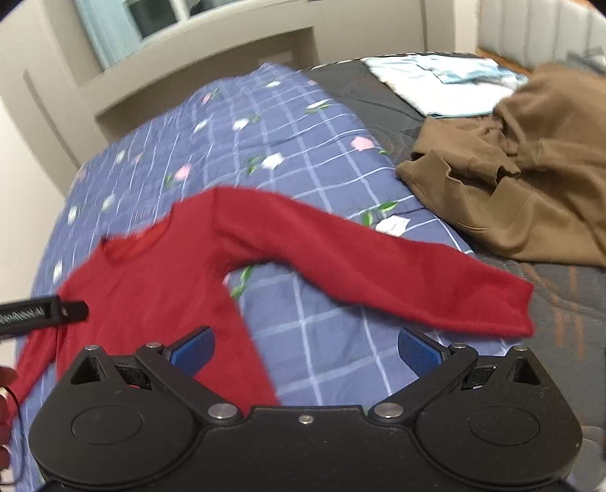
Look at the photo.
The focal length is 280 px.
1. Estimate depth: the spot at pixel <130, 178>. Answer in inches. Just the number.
26.5
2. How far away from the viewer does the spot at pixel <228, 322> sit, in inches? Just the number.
11.8
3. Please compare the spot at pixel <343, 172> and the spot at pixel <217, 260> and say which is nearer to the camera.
spot at pixel <217, 260>
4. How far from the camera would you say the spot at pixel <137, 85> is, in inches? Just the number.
44.6
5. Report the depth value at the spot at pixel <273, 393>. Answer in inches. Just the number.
10.1
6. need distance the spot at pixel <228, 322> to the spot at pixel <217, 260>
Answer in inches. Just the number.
3.8
